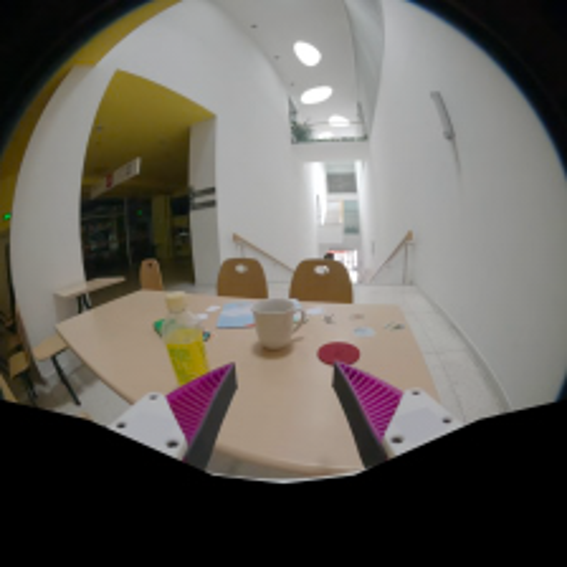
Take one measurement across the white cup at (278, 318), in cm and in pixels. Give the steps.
True size ≈ 11.1 cm
Edges: (278, 299), (278, 348)
Apparent size = 348 - 299 = 49 px
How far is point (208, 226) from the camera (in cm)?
361.9
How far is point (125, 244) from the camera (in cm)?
722.6
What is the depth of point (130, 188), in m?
5.599
